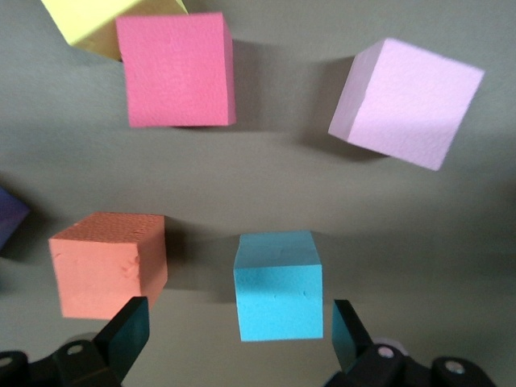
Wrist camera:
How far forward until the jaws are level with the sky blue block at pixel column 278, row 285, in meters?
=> around 0.046 m
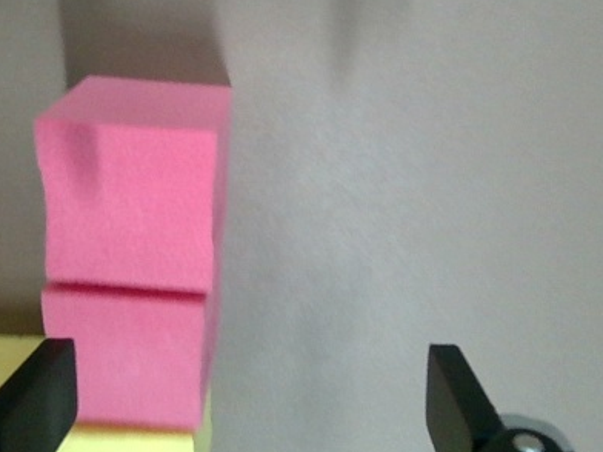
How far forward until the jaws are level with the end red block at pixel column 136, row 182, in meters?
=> around 0.028 m
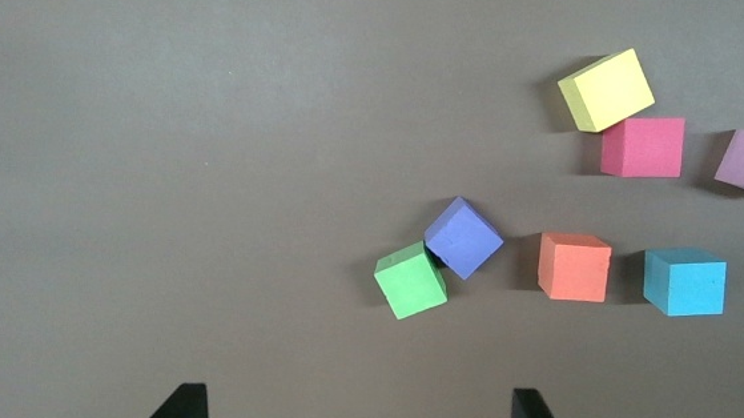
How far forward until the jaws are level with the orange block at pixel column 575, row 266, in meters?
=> around 0.387 m
